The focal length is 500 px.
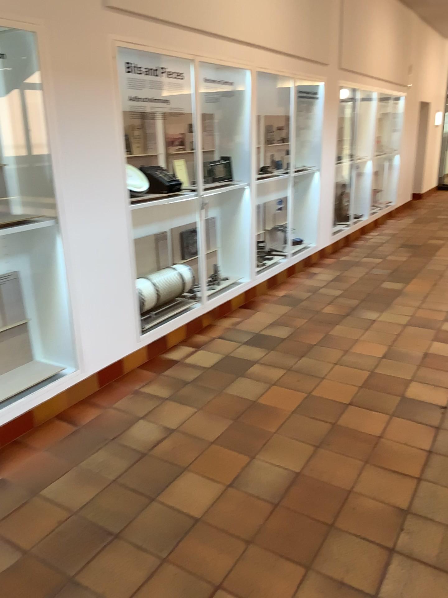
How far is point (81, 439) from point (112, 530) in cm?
74

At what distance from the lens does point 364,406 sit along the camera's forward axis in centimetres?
298

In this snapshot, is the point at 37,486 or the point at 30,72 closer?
the point at 37,486

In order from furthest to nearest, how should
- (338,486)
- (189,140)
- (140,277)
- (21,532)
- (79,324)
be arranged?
(189,140) > (140,277) > (79,324) > (338,486) > (21,532)

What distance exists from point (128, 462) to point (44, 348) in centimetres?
115

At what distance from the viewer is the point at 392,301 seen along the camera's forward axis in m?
4.78

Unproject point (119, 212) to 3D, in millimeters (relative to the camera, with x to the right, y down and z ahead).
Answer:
(-690, -529, 3293)

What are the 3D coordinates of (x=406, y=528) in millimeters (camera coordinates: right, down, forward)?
(764, 982, 2072)

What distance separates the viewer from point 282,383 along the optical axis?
10.8 ft

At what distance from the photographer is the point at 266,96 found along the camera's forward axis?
4.82m

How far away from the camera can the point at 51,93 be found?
2.69m

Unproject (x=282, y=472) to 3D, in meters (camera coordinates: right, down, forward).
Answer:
(0.29, 0.88, 2.44)

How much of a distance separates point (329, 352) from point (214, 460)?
1505mm

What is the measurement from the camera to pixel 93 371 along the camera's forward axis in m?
3.26

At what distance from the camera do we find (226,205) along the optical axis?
193 inches

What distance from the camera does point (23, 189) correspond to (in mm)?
2977

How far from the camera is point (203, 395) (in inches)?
126

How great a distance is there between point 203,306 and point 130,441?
1.85 meters

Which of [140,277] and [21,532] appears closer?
[21,532]

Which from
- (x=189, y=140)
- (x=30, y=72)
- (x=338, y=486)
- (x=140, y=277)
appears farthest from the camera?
(x=189, y=140)

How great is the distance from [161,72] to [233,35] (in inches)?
25.8

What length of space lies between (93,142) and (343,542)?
2503 millimetres

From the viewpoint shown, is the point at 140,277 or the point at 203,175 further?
the point at 203,175
